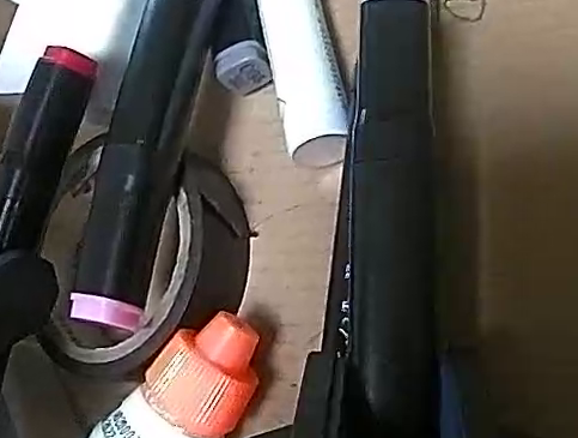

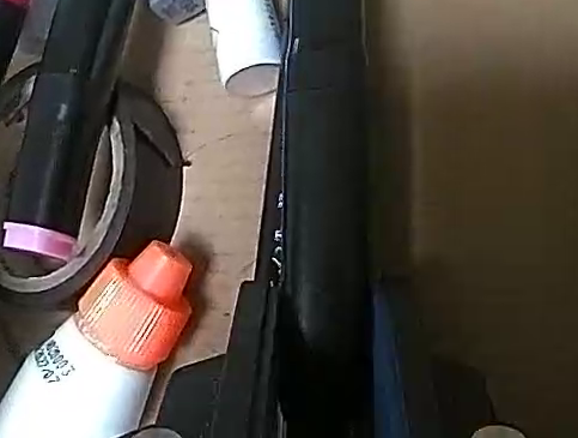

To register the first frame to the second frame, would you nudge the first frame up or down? up
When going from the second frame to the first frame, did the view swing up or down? up
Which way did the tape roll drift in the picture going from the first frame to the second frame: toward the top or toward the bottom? toward the top
